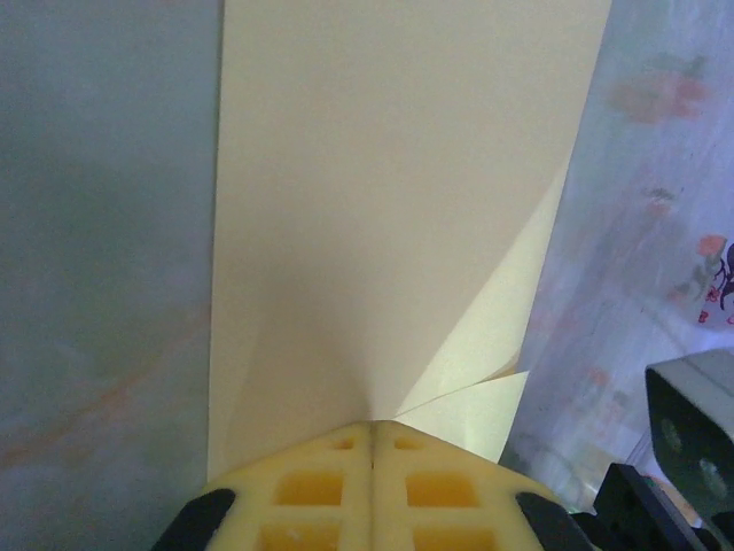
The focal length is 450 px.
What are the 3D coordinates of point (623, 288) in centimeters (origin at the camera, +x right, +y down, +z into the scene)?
(12.6, 0.7, 22.0)

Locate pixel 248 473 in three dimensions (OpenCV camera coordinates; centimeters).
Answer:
(-1.8, 3.1, 6.9)

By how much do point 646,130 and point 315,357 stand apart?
0.545 feet

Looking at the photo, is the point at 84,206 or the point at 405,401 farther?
the point at 405,401

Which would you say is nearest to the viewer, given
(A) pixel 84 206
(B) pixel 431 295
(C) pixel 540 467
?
(A) pixel 84 206

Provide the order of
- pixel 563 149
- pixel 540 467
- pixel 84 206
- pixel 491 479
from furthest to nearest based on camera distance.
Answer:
pixel 540 467
pixel 563 149
pixel 491 479
pixel 84 206

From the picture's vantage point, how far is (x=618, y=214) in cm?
17.7

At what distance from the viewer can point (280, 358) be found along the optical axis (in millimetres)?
70

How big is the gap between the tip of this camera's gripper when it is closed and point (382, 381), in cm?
0.9

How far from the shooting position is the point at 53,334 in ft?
0.154

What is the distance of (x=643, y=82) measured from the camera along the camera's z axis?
0.504ft

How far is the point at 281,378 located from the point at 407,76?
0.170 feet

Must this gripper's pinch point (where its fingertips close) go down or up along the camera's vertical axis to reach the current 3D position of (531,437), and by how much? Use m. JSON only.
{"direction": "down", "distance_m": 0.037}

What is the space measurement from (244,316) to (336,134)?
0.094 ft

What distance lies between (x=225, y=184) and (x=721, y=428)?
0.434 ft

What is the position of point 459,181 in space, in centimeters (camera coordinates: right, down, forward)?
(1.8, -1.9, 9.0)

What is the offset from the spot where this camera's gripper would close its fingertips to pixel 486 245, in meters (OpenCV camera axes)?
(0.027, -0.037, 0.010)

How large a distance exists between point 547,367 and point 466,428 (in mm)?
58

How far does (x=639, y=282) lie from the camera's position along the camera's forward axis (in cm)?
24.1

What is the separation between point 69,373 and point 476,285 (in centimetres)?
8.3

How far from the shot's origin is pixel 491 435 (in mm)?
146

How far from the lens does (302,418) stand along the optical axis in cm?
7.7

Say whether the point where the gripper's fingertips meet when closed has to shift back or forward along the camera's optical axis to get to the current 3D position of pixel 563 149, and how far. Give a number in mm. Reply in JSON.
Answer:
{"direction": "forward", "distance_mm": 25}

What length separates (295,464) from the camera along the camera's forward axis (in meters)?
0.072

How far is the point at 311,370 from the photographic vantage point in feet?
0.247

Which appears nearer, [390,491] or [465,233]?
[390,491]

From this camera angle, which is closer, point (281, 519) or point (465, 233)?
point (281, 519)
